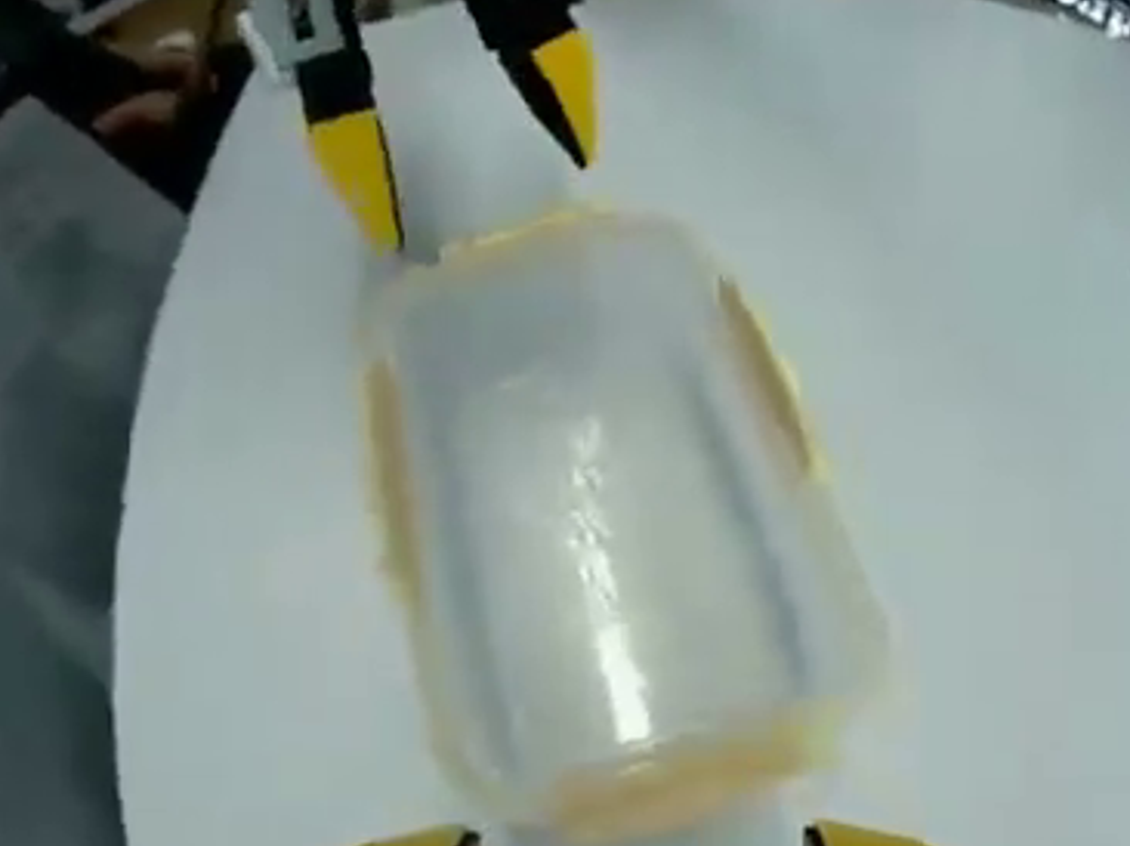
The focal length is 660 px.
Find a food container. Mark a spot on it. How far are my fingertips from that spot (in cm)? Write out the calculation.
Where the fingertips would meet: pixel (686, 787), depth ≈ 12.8 cm
Food container: pixel (646, 628), depth ≈ 22.0 cm
Forward = object depth - fingertip depth = 22.0 - 12.8 = 9.2 cm
Right of the fingertips ≈ -0.6 cm
Down from the fingertips ≈ -1.9 cm
Distance = √(forward² + right² + down²) = √(9.2² + (-0.6)² + (-1.9)²) = 9.4 cm
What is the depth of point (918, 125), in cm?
35.7
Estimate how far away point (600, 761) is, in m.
0.20
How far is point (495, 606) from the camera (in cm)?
22.4
